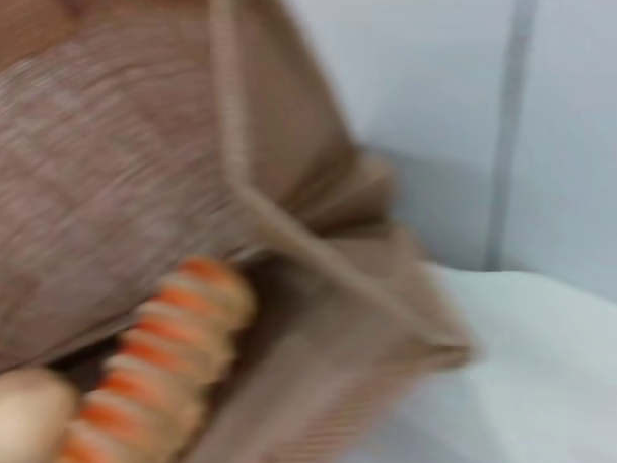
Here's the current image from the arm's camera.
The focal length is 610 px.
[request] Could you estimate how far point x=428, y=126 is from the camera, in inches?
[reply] Maybe 15.7 inches.
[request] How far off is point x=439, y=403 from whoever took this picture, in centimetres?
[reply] The camera is 35.6 centimetres from point x=439, y=403.
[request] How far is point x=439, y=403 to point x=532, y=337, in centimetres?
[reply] About 7.4 centimetres, straight-line.
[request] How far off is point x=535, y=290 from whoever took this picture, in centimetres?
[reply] Close to 40.4 centimetres.
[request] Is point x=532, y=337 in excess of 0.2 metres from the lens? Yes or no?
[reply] Yes
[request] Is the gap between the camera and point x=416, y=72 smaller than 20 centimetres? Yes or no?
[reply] No
